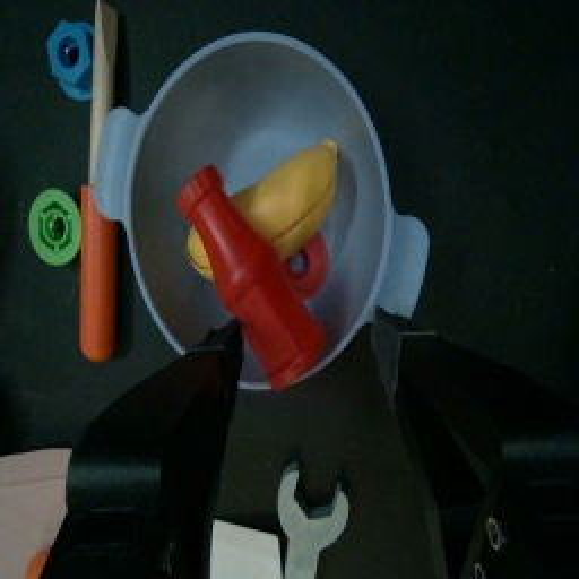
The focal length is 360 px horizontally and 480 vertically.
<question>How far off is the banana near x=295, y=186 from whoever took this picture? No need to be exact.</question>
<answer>6 inches</answer>
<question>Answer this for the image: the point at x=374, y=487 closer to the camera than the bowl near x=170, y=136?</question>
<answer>no</answer>
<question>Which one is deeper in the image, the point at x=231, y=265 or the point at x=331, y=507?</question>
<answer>the point at x=331, y=507</answer>
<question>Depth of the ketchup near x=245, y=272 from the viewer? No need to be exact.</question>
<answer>6 inches</answer>
